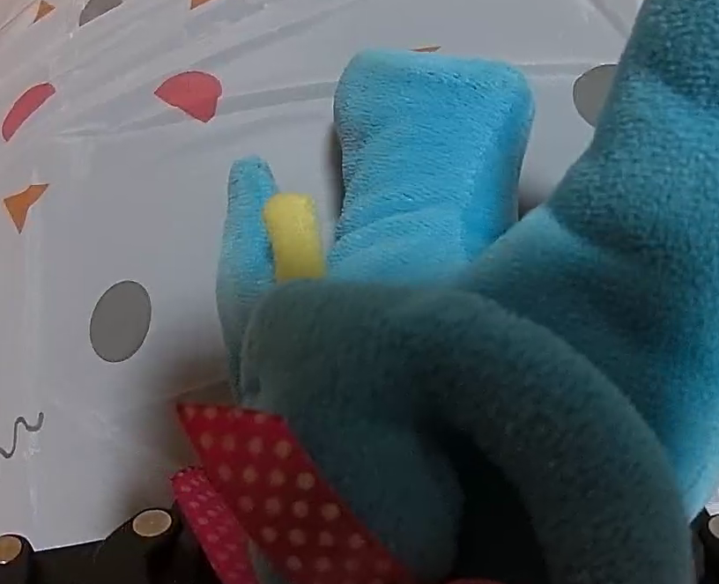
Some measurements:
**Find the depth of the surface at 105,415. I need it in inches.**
The camera is 6.1 in from the surface at 105,415.

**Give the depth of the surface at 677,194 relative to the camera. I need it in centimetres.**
Its depth is about 5.3 cm.

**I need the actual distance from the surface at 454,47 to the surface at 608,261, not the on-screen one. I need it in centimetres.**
My estimate is 14.1 cm.

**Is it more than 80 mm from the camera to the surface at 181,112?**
Yes.

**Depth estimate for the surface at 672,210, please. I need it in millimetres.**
That's 54 mm.

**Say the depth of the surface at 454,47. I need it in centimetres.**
The surface at 454,47 sits about 17.4 cm away.

